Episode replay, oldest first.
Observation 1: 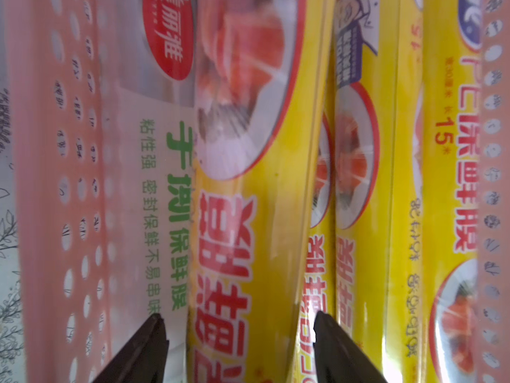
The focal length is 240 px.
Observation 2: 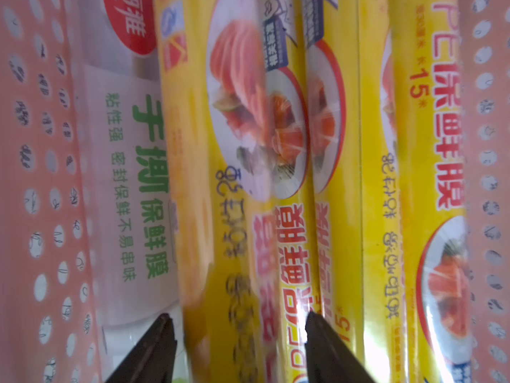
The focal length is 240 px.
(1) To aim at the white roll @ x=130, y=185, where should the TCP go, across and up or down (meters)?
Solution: left 0.052 m and up 0.038 m
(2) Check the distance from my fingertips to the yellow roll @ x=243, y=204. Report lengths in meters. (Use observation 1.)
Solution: 0.054 m
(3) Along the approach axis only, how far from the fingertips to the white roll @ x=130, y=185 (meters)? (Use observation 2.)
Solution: 0.036 m
